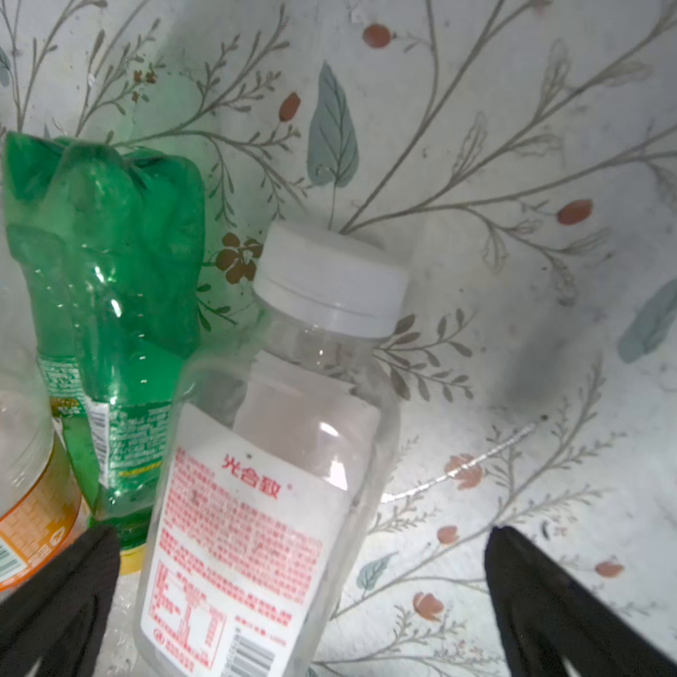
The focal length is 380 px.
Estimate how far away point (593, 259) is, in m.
0.102
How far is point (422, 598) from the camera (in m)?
0.145
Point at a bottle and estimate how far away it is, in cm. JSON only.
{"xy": [106, 217], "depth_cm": 10.0}
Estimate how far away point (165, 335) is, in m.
0.118
